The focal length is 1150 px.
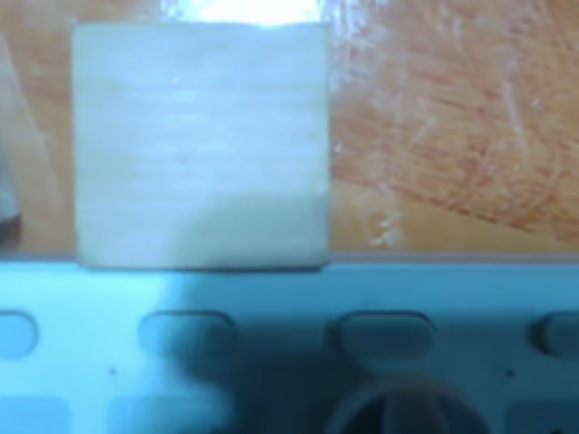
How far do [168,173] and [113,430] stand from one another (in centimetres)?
5.9

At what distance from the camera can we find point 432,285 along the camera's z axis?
23.9 centimetres

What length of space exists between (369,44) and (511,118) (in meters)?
0.038

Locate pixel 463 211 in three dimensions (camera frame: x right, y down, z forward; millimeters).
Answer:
(41, -1, 274)

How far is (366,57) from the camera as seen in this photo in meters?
0.271

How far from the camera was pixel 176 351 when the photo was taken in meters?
0.239

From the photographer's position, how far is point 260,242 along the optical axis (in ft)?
0.732

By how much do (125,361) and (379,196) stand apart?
0.074m

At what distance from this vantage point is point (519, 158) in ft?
0.899

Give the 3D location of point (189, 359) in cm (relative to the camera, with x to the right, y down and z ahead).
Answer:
(-2.1, 3.0, 23.9)

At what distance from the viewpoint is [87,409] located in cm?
24.0

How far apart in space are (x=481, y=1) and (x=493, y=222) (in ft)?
0.170

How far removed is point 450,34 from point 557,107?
0.100 feet

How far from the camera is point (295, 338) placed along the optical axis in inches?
9.43

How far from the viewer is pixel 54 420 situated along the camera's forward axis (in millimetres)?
240

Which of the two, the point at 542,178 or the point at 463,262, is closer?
the point at 463,262

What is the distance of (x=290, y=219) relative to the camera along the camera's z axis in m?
0.223

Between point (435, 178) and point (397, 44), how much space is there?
33 mm

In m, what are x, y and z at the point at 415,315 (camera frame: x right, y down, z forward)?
(0.026, 0.021, 0.239)
